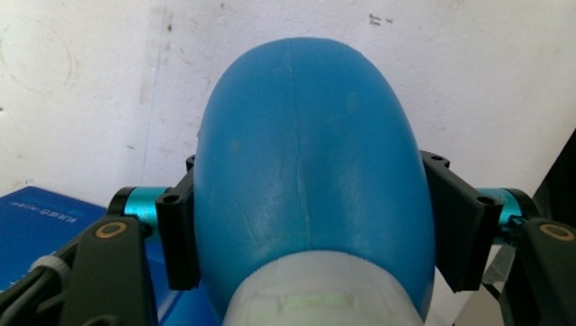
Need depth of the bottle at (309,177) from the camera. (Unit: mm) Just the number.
68
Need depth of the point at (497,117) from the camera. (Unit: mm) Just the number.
211
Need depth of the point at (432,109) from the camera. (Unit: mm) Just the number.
211
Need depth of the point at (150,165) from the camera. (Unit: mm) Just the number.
231
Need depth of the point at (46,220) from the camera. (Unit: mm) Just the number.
209
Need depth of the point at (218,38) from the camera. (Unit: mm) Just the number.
200
